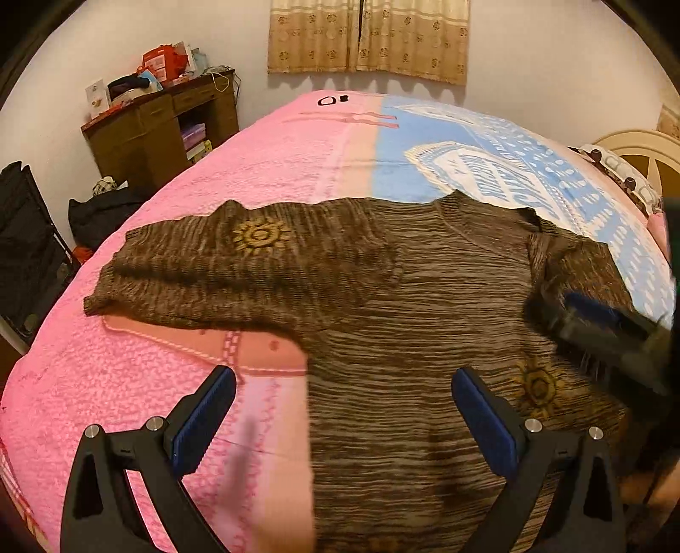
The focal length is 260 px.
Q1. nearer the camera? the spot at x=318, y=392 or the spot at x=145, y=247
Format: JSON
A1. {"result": "spot at x=318, y=392"}

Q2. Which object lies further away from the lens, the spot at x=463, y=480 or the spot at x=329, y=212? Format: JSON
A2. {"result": "spot at x=329, y=212"}

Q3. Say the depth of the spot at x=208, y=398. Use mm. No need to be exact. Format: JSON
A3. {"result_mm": 81}

